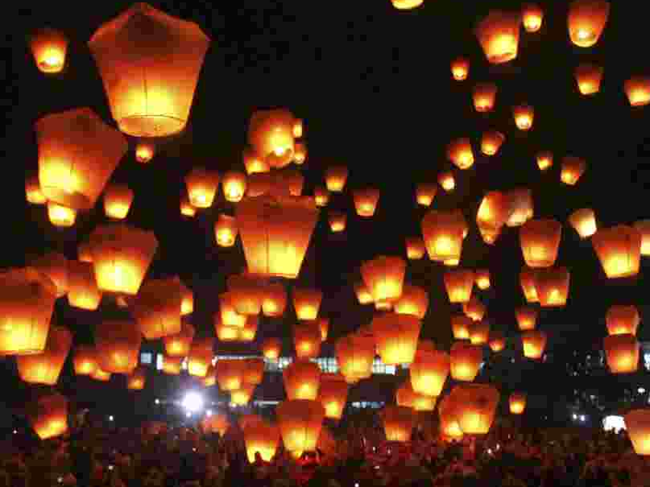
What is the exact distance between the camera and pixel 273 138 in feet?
33.5

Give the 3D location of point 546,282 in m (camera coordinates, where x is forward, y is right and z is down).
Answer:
(12.16, 3.67, 0.66)

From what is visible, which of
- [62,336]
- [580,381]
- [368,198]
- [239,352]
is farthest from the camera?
[239,352]

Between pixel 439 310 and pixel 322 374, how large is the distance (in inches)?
262

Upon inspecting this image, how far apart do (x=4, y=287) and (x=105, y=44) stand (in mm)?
2317

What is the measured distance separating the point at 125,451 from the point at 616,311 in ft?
27.9

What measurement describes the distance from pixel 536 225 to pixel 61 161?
22.7ft

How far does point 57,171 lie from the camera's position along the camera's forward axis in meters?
5.77

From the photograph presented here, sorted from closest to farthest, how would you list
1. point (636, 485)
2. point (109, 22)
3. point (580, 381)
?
1. point (109, 22)
2. point (636, 485)
3. point (580, 381)

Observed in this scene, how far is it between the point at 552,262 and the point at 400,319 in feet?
8.59

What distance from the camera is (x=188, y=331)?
13051 mm

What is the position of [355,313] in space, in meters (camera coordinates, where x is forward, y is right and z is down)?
(21.80, 0.91, 2.08)

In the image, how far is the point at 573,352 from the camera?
23.0 meters

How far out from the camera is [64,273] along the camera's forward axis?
10353mm

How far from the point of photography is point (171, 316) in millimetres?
9517

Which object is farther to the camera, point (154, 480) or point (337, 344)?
point (337, 344)

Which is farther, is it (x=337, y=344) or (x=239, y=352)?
(x=239, y=352)

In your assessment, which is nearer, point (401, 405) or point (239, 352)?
point (401, 405)

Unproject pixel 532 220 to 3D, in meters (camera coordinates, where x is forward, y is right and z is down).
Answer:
(10.57, 2.98, -0.32)

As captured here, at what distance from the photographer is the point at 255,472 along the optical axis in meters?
8.12

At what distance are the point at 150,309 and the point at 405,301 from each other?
4497 mm

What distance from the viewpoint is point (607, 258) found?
32.6ft

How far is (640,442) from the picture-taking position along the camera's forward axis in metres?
10.3
